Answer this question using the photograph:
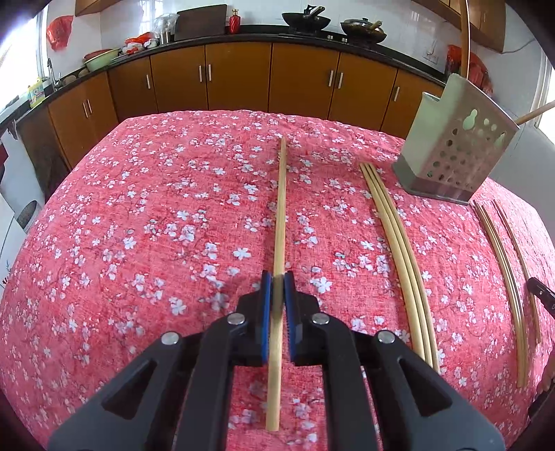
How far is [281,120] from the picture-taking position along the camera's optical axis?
0.277m

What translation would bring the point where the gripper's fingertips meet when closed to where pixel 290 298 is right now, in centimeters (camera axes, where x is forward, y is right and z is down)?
(-3.7, 0.7, -0.2)

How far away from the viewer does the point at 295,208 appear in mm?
173

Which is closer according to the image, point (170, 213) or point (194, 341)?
point (194, 341)

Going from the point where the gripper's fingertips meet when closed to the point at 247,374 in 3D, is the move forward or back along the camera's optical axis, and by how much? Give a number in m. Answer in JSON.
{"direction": "back", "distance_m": 0.037}

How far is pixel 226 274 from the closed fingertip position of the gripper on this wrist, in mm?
32

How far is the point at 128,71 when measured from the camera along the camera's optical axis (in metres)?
0.864

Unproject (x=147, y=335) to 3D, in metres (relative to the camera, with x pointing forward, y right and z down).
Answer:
(0.099, -0.078, 0.066)

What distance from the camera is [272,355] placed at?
100mm

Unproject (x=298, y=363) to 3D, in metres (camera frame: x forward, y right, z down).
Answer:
(0.068, 0.008, 0.051)

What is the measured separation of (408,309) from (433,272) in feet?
0.164

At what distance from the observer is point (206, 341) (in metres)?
0.064

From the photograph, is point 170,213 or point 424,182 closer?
point 170,213

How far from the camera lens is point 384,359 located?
54 millimetres

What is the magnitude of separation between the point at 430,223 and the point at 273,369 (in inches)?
7.72

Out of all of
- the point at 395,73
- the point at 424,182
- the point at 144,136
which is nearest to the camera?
the point at 424,182

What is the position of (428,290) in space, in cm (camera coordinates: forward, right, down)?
(13.2, 12.0, 5.0)

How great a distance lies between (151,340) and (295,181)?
17.3 centimetres

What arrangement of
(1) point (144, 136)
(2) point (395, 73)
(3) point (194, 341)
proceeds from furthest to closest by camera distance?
(2) point (395, 73) → (1) point (144, 136) → (3) point (194, 341)

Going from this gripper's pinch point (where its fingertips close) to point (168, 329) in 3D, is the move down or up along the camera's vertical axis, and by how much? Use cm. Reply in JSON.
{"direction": "down", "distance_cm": 2.6}

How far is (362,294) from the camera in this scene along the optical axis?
0.129 metres

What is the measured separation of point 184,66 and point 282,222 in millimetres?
1341

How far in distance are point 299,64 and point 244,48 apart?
328 mm

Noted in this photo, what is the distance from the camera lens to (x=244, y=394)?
8.6 cm

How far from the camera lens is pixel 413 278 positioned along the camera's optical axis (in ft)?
0.432

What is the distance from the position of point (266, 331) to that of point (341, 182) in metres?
0.164

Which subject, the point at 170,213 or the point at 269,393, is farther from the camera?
the point at 170,213
